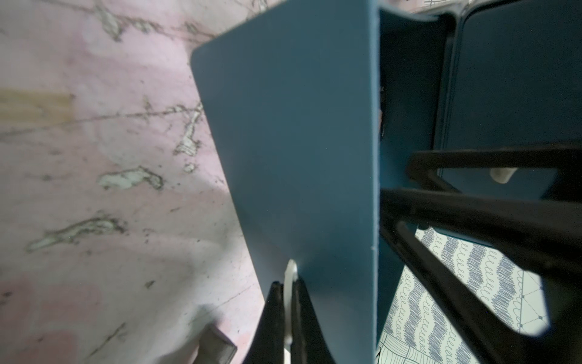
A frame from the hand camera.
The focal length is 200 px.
depth at pixel column 107, row 328:
2.7 inches.
3D distance between pixel column 223, row 286 and pixel column 120, row 39:
4.0 inches.
nearer item, pixel column 223, row 286 vs pixel column 496, row 320:
Pixel column 496, row 320.
viewer distance to pixel column 474, row 86:
5.5 inches.
pixel column 84, row 263 range from camera:
2.5 inches.
